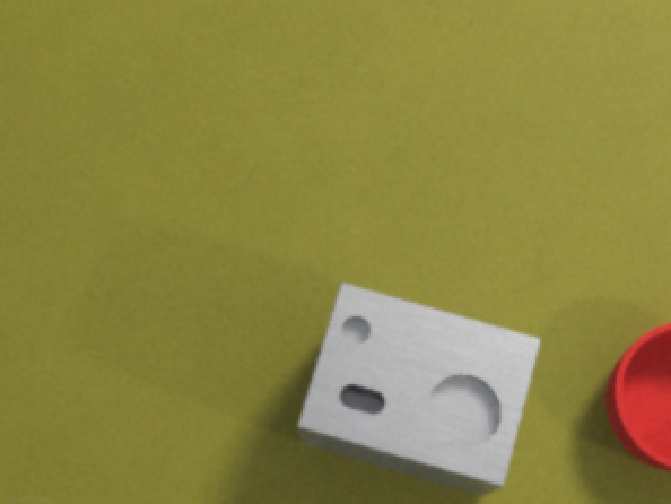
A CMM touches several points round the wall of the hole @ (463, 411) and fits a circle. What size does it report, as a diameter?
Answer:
3.4 cm
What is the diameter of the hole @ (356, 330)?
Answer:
1.3 cm
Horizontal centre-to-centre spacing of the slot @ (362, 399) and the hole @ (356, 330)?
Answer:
3.2 cm
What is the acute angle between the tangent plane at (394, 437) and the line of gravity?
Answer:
90°
